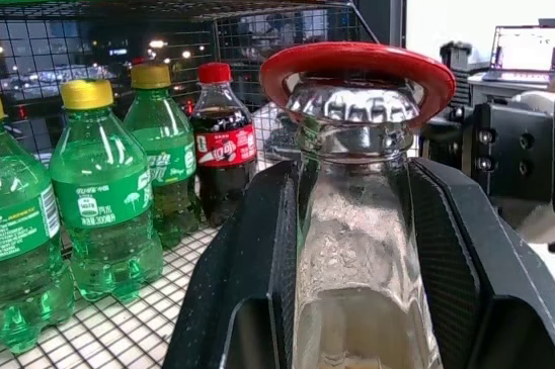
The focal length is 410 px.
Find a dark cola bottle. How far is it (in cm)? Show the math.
Pixel: (221, 119)
Edge pixels: (195, 147), (255, 140)
Size in the image = √((255 − 195)² + (147 − 140)²) = 60 px
Physical size ≈ 5.5 cm
Depth = focal length × physical size / size in the image = 410 × 5.5 / 60 = 37.6 cm
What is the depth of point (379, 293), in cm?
8.9
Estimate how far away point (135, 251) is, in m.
0.291
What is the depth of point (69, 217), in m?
0.263
